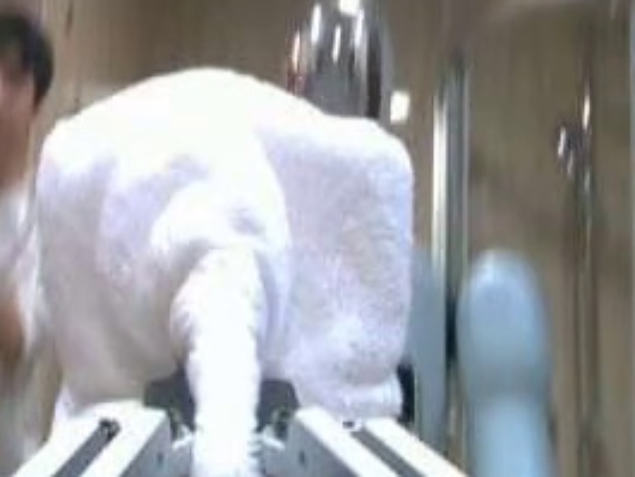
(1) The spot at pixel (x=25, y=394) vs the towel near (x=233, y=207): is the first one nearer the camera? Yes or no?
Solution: no
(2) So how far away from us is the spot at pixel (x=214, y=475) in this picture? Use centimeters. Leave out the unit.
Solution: 15.5
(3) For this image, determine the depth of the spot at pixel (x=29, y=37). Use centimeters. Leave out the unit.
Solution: 142.0
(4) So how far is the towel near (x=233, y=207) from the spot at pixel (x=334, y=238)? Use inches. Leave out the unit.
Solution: 1.5
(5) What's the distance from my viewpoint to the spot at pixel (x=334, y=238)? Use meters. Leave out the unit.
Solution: 0.217
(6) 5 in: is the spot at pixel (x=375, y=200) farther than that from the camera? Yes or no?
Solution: yes
